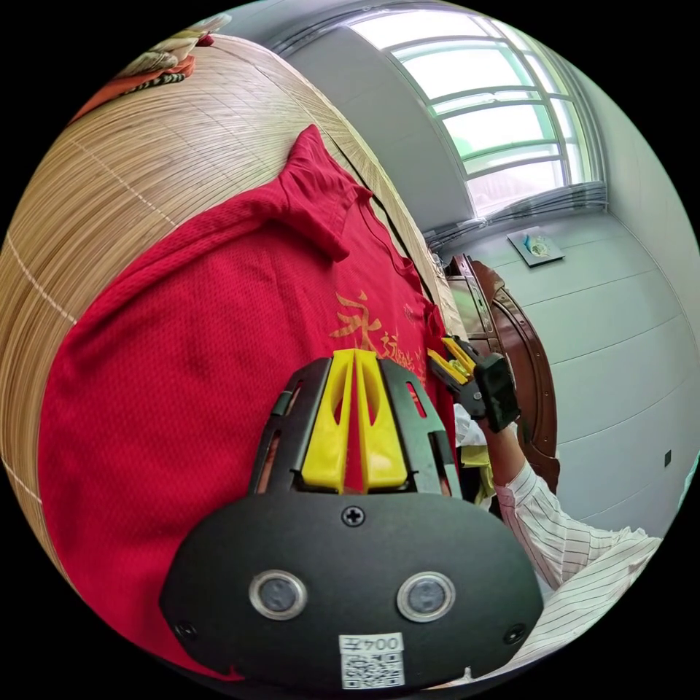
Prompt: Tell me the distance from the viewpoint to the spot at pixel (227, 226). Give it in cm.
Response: The range from the camera to the spot at pixel (227, 226) is 11.2 centimeters.

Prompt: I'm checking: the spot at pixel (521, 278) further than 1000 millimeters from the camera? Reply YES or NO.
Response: YES.

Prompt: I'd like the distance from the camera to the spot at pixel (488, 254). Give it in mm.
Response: The distance between the lens and the spot at pixel (488, 254) is 2125 millimeters.

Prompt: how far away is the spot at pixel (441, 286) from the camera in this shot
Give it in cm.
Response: From where the picture was taken, the spot at pixel (441, 286) is about 172.4 centimeters away.

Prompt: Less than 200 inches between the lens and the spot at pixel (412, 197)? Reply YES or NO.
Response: YES.

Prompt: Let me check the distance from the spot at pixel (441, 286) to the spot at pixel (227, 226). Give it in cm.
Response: Between the spot at pixel (441, 286) and the spot at pixel (227, 226), the distance is 193.0 centimeters.

